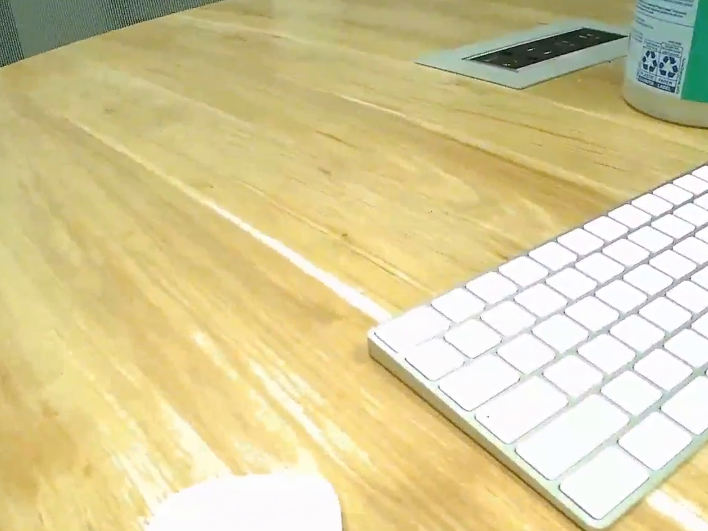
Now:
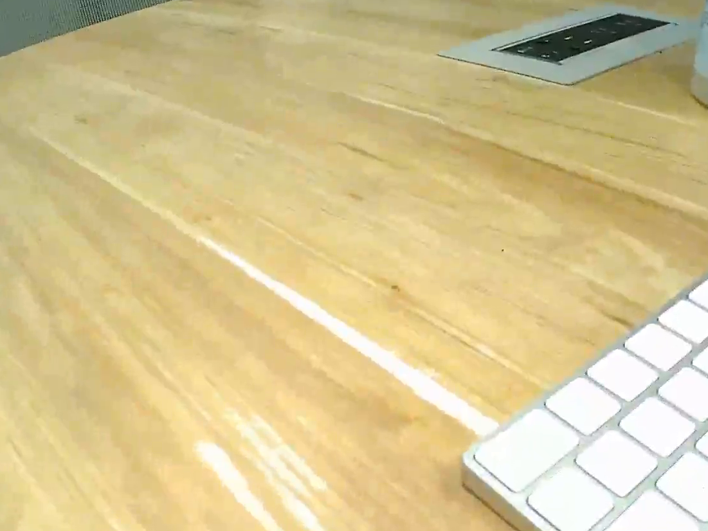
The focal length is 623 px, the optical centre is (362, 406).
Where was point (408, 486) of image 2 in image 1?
[329, 354]
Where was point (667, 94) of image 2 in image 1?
[602, 96]
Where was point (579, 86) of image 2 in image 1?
[527, 90]
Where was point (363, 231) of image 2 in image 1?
[327, 195]
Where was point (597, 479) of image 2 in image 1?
[456, 347]
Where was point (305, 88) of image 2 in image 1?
[298, 87]
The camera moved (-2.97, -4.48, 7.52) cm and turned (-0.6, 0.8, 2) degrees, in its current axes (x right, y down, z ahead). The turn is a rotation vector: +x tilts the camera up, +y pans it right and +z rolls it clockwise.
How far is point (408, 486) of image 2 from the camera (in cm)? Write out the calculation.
Match in image 1: (329, 354)
Lens distortion: small
Without the rotation = (329, 354) rotated by (0.6, -0.8, -2) degrees = (318, 349)
Parallax in y = 349 - 486 = -137 px
Pixels from centre = 349 - 406 = -57 px
Depth = (focal length * move down - pixels from centre * move ahead) / parallax = (623 * (-4.48) - (-57) * 7.52) / (-137) = (-2791.04 - (-428.64)) / (-137) = -2362.4 / (-137) = 17.2 cm
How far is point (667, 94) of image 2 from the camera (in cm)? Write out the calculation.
Match in image 1: (602, 96)
Lens distortion: too large to triangulate
Estimated depth ≈ 37.4 cm
